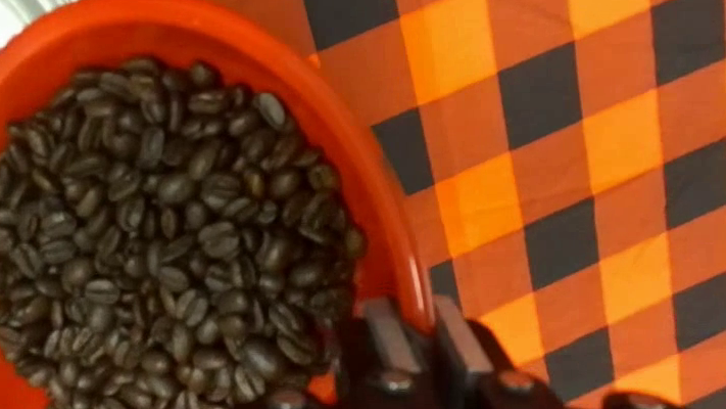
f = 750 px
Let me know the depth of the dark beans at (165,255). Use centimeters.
About 20.3 centimeters
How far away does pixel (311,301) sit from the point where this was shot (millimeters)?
About 203 millimeters
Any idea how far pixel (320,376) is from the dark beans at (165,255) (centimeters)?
About 5.5 centimeters
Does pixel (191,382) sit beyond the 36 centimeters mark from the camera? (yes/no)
No
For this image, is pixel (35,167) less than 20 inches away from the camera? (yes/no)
Yes
